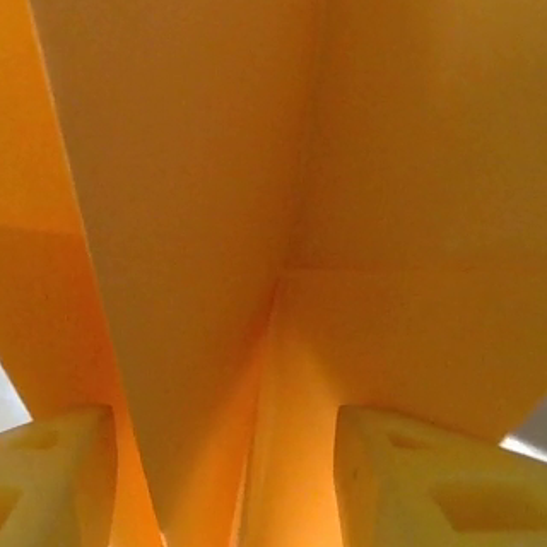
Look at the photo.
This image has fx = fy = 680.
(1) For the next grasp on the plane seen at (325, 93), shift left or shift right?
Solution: Right.
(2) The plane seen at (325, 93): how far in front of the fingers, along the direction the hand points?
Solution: 1.8 cm.
